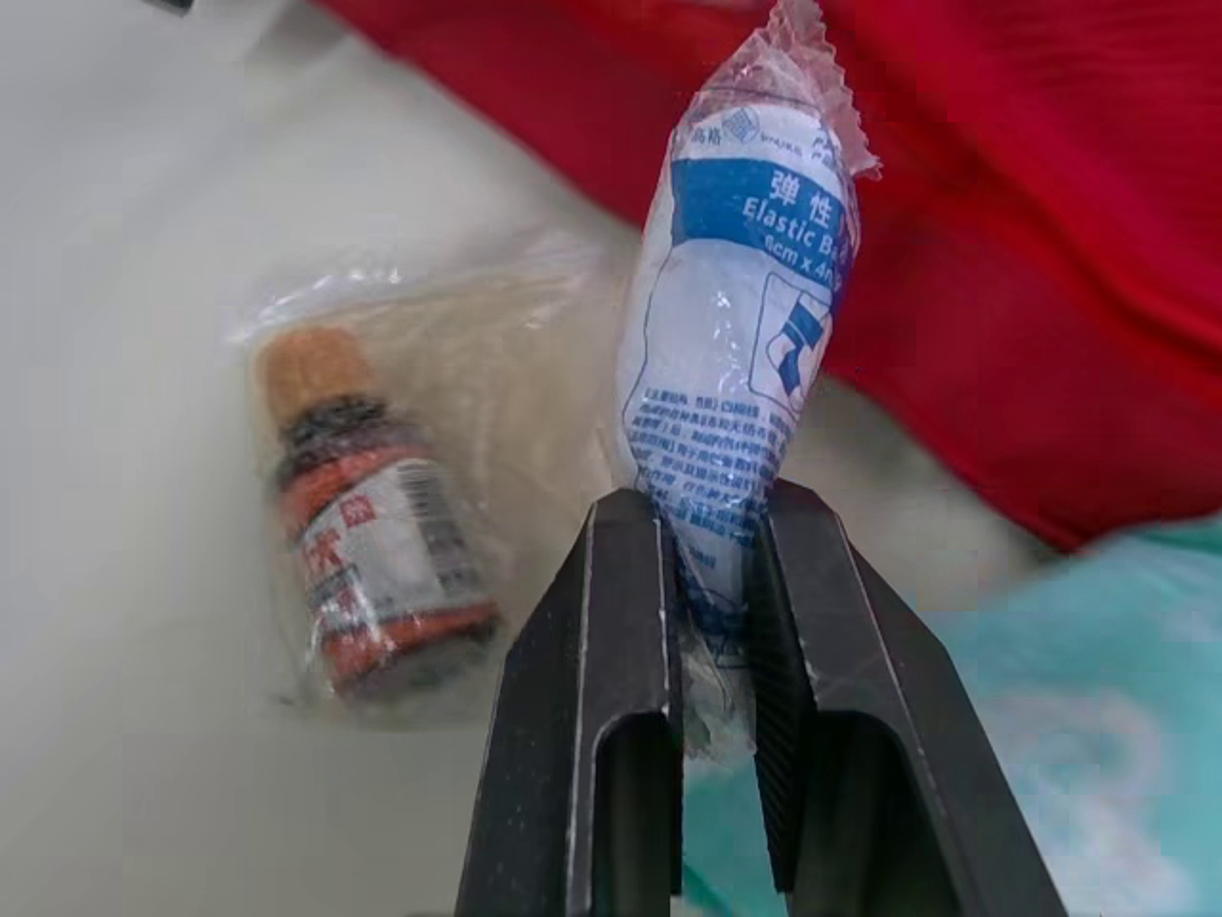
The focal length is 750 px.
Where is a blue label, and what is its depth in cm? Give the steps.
Location: (760, 205)
Edge pixels: (673, 185), (850, 250)
Size in pixels = sqrt((850 - 673)^2 + (250 - 185)^2) = 189 px
Actual size: about 2.2 cm
Distance from the camera = focal length * actual size / size in pixels = 750 * 2.2 / 189 = 8.7 cm
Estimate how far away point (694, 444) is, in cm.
8.0
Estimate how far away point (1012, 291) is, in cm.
13.8
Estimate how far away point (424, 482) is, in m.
0.13
